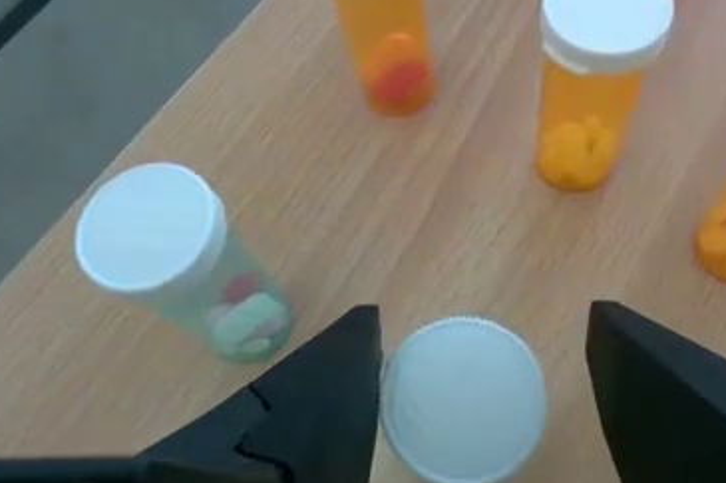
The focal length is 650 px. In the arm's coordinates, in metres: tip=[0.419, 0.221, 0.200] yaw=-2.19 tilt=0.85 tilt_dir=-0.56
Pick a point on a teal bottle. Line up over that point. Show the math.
Teal bottle: at (462, 406)
Spot straight below the gripper: (484, 333)
Offset right in the picture ~ -0.004 m
Offset up in the picture ~ -0.014 m
Picture right, in the arm's axes = (cos(yaw), sin(yaw)) = (cos(-2.19), sin(-2.19)) = (-0.580, -0.814)
Picture up, in the arm's axes = (-sin(yaw), cos(yaw)) = (0.814, -0.580)
Move = offset right * picture right + offset up * picture up = -0.004 * (-0.580, -0.814) + (-0.014) * (0.814, -0.580) = (-0.009, 0.011) m
Target = tip + move = (0.419, 0.221) + (-0.009, 0.011) = (0.410, 0.232) m
Distance to move = sqrt((-0.009)**2 + 0.011**2) = 0.014 m
Lined up before moving (within 0.02 m)? 0.014 < 0.02, so yes
